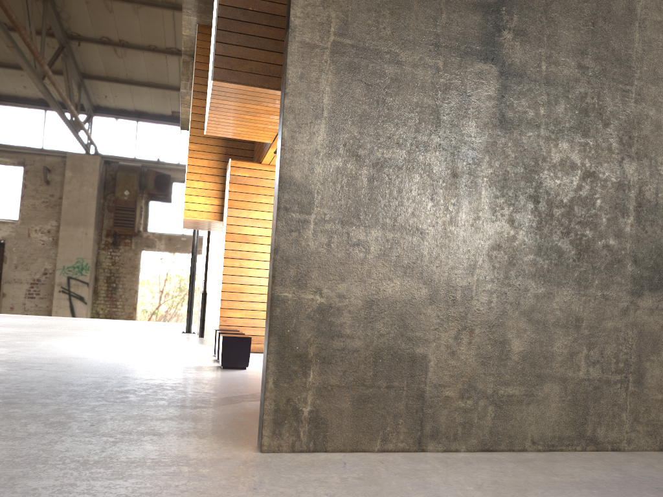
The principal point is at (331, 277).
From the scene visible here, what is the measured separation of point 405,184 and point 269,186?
6257 millimetres

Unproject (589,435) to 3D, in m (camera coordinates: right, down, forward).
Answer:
(1.60, 0.98, 3.56)

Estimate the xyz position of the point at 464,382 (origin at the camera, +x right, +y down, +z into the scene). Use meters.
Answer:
(0.78, 0.62, 3.36)

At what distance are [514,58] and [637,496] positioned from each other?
254 centimetres

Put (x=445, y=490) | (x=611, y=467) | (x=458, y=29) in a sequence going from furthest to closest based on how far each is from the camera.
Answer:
(x=458, y=29)
(x=611, y=467)
(x=445, y=490)

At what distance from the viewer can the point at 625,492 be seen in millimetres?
2728

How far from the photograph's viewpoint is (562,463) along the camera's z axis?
322 cm

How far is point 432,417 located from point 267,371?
3.28 ft

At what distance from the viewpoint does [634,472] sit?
3128mm

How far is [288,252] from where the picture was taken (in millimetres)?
3125

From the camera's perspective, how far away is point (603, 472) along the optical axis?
3.09 metres

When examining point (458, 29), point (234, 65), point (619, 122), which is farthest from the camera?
point (234, 65)

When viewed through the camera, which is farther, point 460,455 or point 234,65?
point 234,65

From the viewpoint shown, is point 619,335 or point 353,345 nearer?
point 353,345

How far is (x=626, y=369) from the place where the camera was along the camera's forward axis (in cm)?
365

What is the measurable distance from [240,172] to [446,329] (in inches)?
258

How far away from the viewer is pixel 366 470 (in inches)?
112

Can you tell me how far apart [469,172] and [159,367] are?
4.46 meters

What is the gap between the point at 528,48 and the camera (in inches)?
140

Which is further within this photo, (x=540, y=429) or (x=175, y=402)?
(x=175, y=402)

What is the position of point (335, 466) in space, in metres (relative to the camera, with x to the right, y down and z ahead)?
(0.02, 0.95, 2.87)

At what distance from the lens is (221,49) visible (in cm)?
597

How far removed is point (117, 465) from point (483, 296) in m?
2.18
